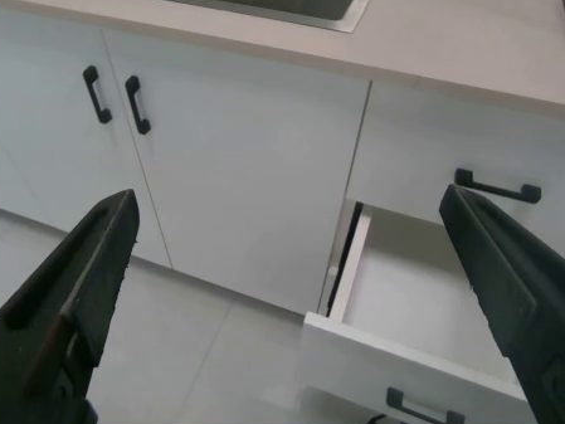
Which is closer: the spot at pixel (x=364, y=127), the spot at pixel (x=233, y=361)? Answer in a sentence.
The nearer one is the spot at pixel (x=364, y=127).
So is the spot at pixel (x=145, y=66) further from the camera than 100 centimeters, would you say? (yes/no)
No.
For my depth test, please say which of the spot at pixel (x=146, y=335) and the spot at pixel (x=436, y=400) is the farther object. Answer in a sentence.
My answer is the spot at pixel (x=146, y=335).
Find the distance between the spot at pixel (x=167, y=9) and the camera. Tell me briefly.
Somewhere near 54.0 centimeters.
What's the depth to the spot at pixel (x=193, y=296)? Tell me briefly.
About 106.8 centimeters.
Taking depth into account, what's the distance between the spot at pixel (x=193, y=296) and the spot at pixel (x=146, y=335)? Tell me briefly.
About 15.0 centimeters.
